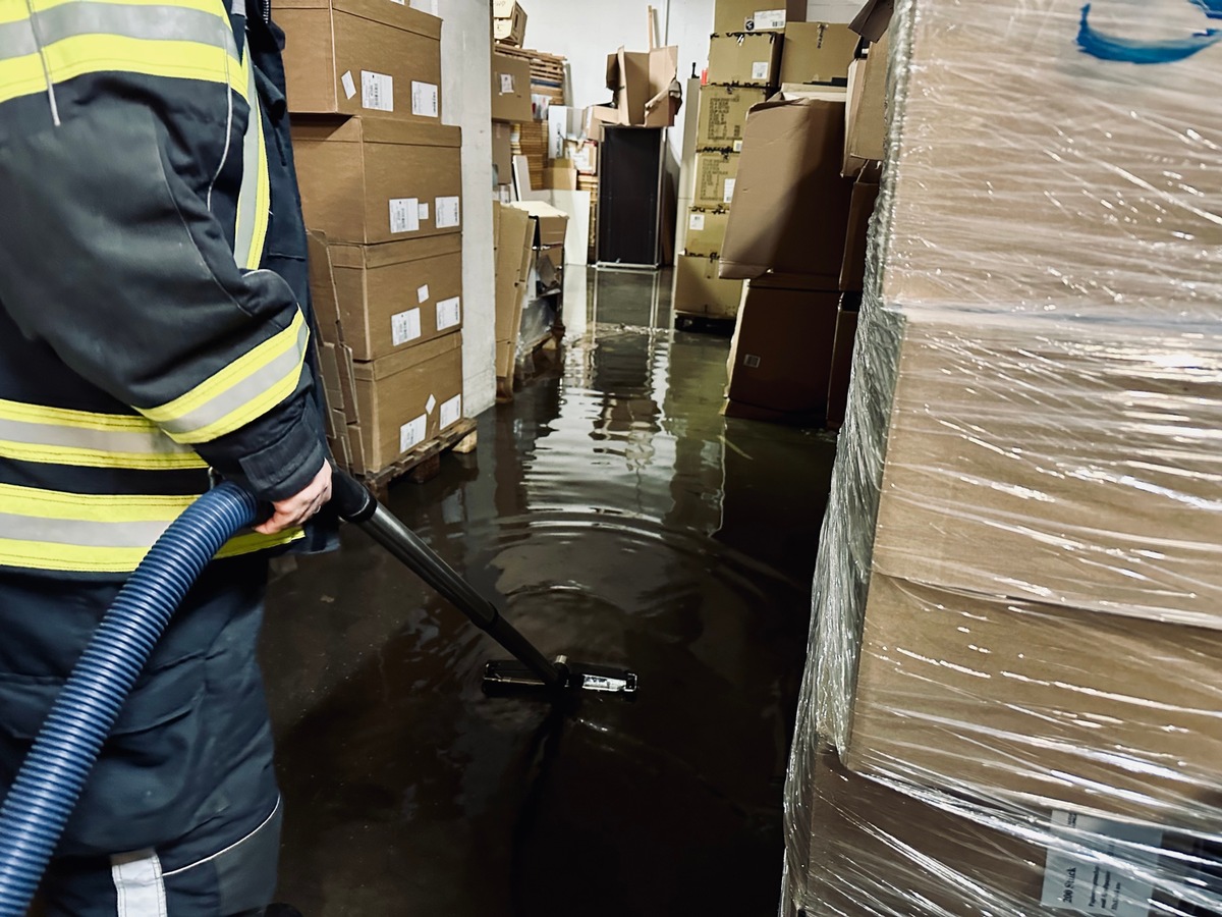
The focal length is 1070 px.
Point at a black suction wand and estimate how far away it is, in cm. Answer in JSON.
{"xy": [473, 605], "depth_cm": 201.8}
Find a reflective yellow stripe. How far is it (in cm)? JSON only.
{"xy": [237, 389], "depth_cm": 130.4}
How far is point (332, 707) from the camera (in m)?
2.241
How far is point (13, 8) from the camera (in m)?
1.200
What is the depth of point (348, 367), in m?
2.984
